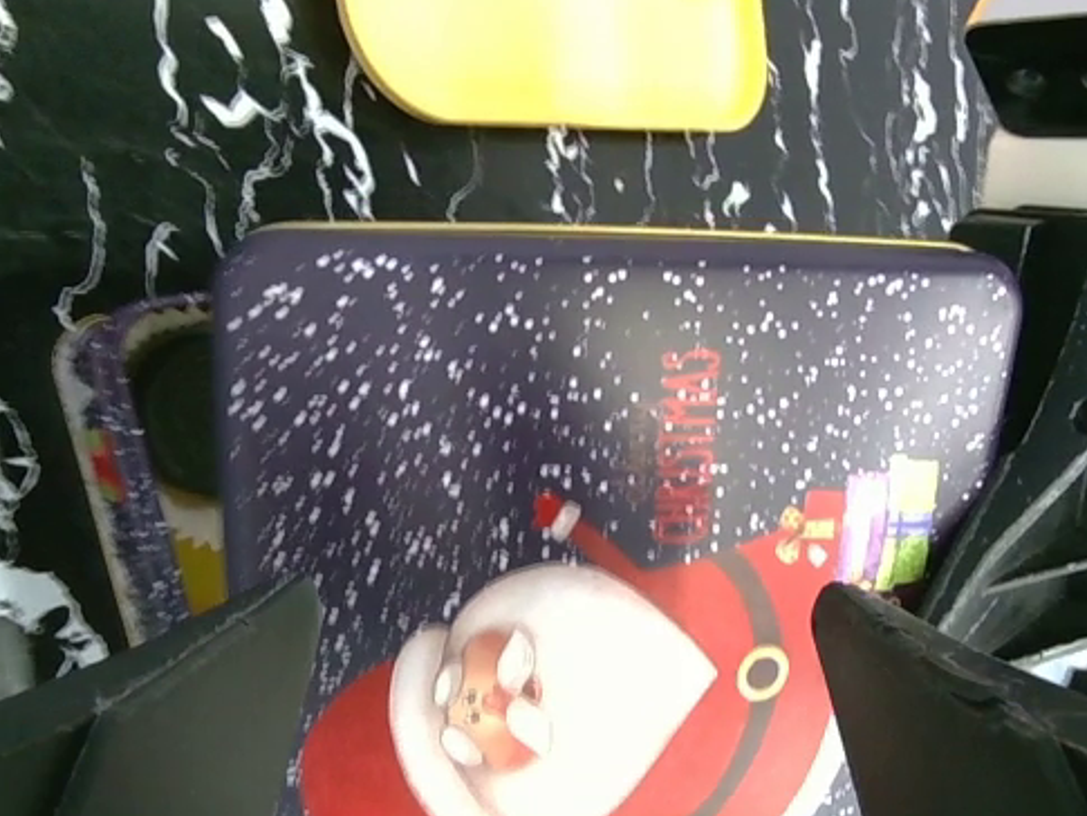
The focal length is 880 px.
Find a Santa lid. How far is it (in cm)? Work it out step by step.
Location: (382, 781)
Endpoints: (306, 803), (450, 763)
Span in pixels = √((450 - 306)² + (803 - 763)²) = 149 px
Physical span ≈ 3.0 cm
Distance from the camera = focal length × physical span / span in pixels = 880 × 3.0 / 149 = 17.7 cm
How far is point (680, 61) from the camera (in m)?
0.39
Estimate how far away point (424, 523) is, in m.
0.17
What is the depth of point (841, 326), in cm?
18.0
